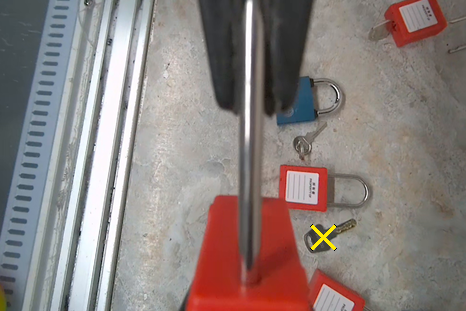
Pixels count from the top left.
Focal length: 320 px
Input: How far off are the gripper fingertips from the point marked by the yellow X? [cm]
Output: My estimate: 24.5 cm.
